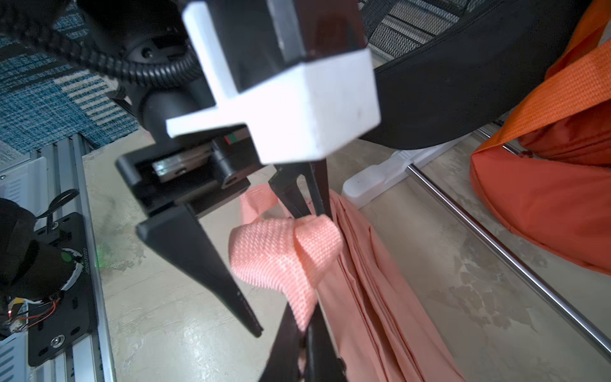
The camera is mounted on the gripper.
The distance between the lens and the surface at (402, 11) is 0.50 m.
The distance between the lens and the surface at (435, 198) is 0.35 m.
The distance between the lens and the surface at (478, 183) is 0.30 m.
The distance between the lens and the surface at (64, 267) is 0.30 m.
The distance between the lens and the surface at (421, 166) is 0.39 m.
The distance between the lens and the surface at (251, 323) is 0.12 m.
